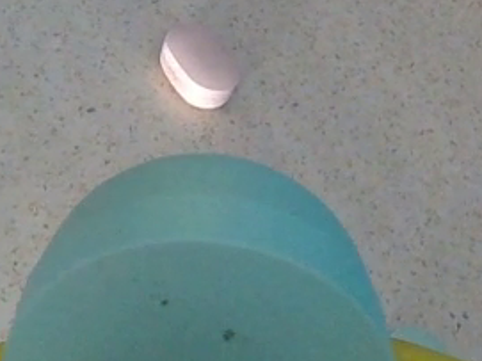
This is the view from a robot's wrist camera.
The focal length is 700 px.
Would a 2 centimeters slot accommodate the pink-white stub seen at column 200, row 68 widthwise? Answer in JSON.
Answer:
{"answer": false}
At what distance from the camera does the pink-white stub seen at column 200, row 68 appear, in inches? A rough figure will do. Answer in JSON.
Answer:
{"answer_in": 17}
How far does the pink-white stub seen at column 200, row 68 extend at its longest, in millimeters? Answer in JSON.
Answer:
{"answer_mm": 59}
